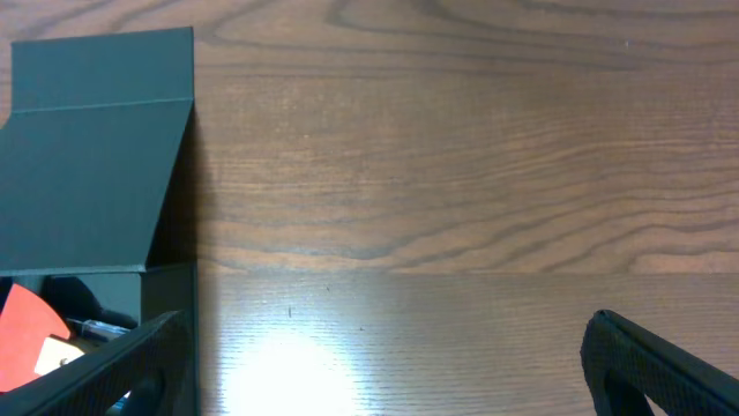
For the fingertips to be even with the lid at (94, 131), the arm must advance 29.8 centimeters.
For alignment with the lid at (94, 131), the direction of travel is left.
